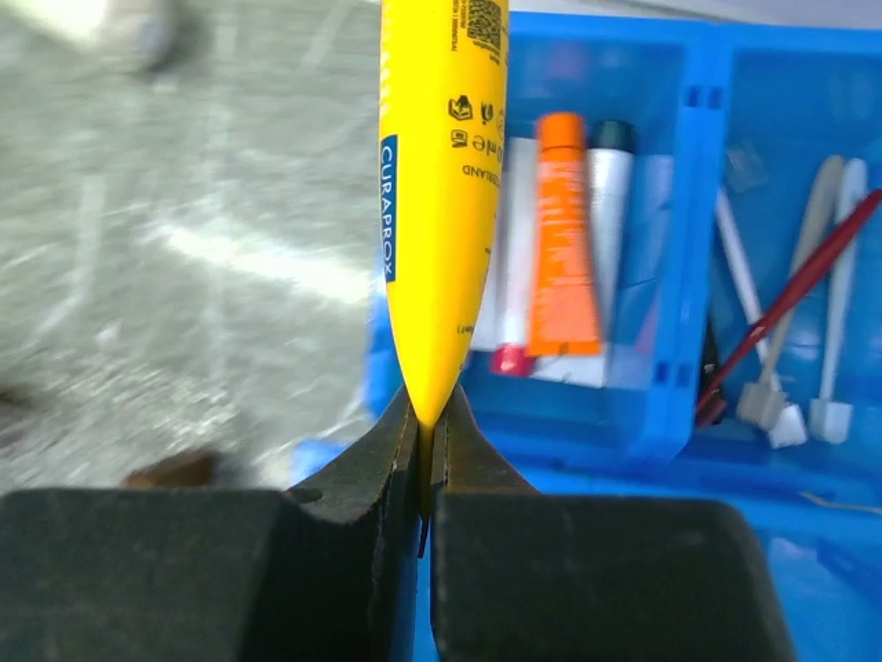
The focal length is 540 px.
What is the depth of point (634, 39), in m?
0.27
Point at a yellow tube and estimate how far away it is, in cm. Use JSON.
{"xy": [443, 47], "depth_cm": 11.5}
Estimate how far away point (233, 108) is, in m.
0.40
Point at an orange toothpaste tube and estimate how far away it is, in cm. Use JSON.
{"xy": [565, 311], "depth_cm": 33.6}
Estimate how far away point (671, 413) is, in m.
0.26
